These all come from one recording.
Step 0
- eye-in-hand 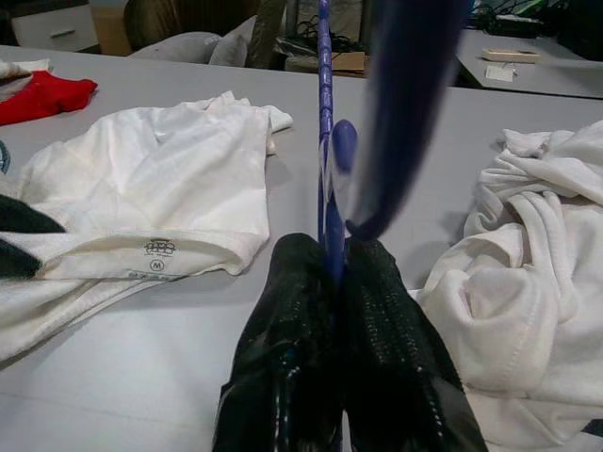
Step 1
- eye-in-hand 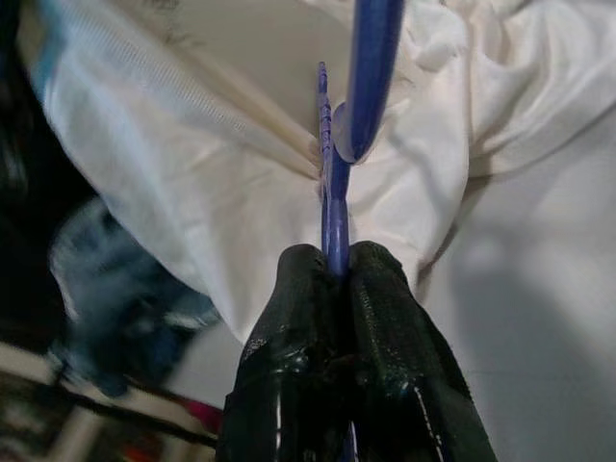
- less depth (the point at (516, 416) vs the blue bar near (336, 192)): the blue bar near (336, 192)
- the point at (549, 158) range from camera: 7.4 inches
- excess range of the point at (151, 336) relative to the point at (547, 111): 7.5 inches
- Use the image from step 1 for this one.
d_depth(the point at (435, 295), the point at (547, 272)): 1.4 inches
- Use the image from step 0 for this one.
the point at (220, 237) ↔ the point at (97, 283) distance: 3.7 inches
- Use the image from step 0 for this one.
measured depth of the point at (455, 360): 6.7 inches
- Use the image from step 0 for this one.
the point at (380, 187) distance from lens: 2.7 inches
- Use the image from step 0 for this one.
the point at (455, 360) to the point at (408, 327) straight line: 5.1 inches
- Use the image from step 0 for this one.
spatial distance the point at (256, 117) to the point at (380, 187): 13.4 inches
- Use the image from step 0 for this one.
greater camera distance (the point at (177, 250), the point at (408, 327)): the point at (177, 250)
